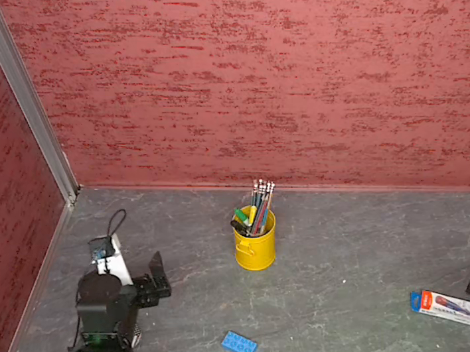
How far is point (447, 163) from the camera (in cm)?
119.5
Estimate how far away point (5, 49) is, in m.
0.946
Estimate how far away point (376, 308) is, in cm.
102.0
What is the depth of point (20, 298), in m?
1.051
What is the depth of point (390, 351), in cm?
96.1
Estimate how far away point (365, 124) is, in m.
1.098
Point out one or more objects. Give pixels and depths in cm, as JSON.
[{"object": "pens bundle in cup", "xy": [251, 221], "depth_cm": 101.8}]
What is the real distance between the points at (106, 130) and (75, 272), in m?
0.337
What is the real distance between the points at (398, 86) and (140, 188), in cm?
68.6
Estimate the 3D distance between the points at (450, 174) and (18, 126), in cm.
102.0
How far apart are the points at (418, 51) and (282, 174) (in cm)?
43.3
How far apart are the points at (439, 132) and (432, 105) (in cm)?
8.4
